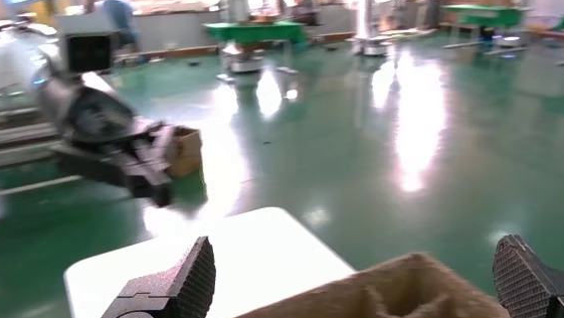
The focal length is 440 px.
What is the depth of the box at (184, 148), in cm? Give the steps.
True size: about 36.1 cm
Opposite edges: (184, 127), (184, 175)
Size in the image = 175 - 127 = 48 px
Distance from the camera = focal length * true size / size in the image = 440 * 36.1 / 48 = 330.9 cm
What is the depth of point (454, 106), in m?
4.974
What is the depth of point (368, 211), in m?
2.934
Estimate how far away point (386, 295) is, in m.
0.604
